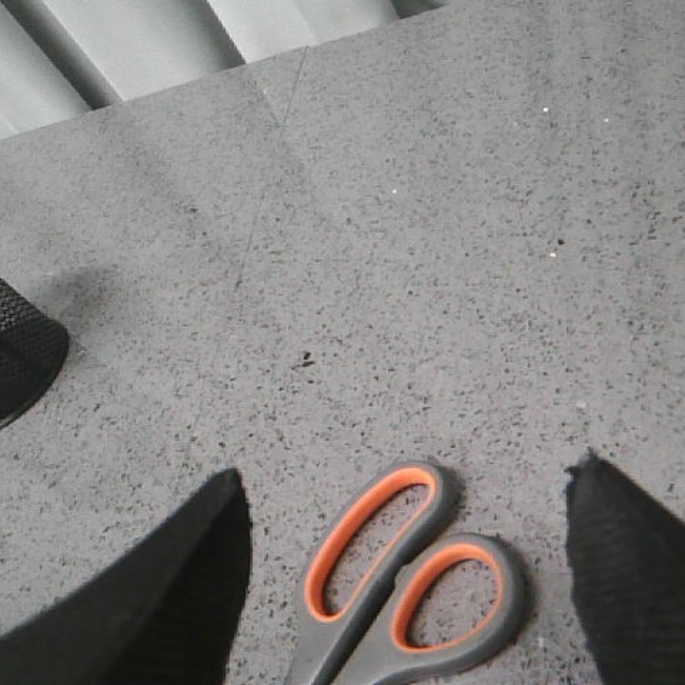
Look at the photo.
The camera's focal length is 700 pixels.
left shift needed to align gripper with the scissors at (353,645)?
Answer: Yes.
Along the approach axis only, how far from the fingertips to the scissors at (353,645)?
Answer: ~8.9 centimetres.
